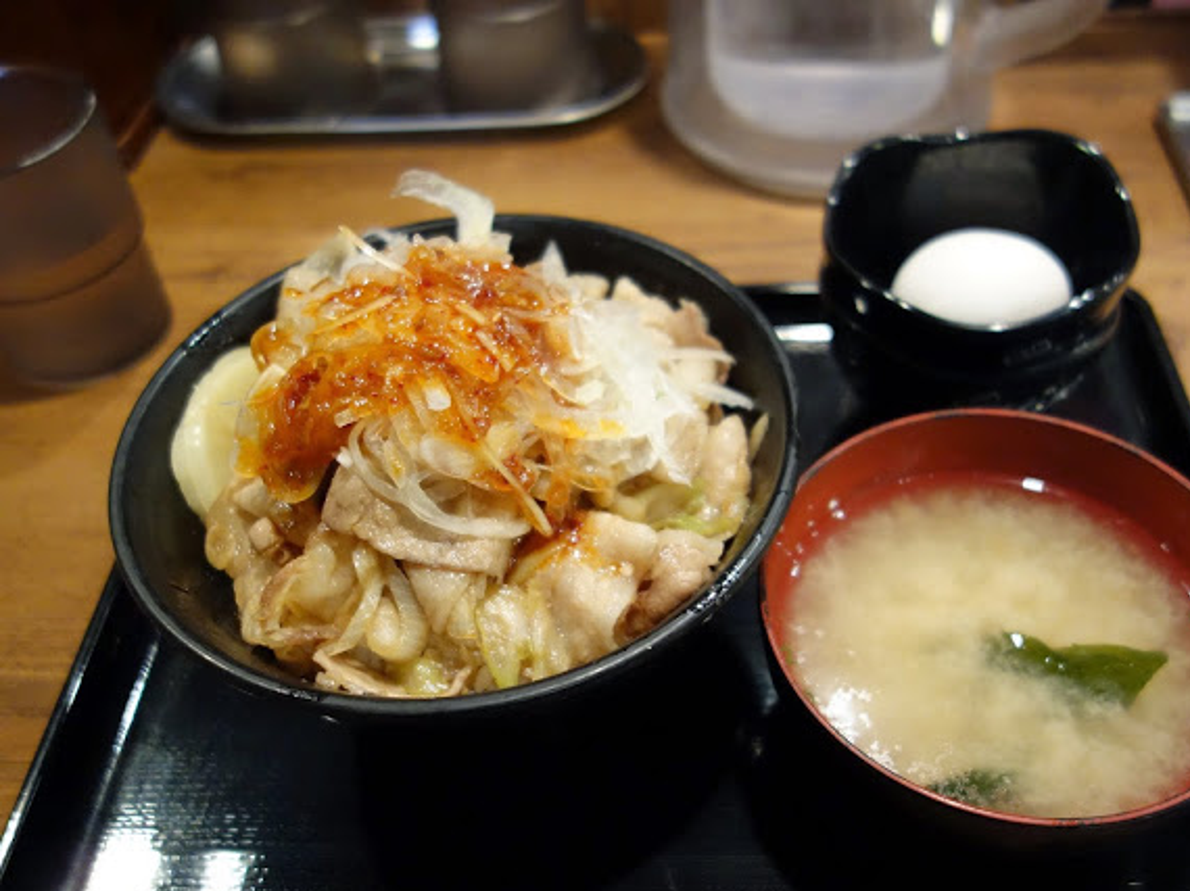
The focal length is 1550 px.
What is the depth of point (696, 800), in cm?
37.1
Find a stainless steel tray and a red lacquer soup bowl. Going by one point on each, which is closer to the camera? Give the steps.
Stainless steel tray: pixel (395, 90), depth ≈ 63.7 cm
Red lacquer soup bowl: pixel (1059, 480), depth ≈ 41.1 cm
Depths: 41.1 < 63.7
Closer to the camera: red lacquer soup bowl
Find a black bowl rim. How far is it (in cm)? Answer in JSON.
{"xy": [504, 695], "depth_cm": 32.2}
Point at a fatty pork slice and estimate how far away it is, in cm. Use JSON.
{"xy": [408, 531], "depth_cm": 35.2}
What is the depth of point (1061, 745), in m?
0.357
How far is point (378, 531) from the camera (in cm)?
35.1
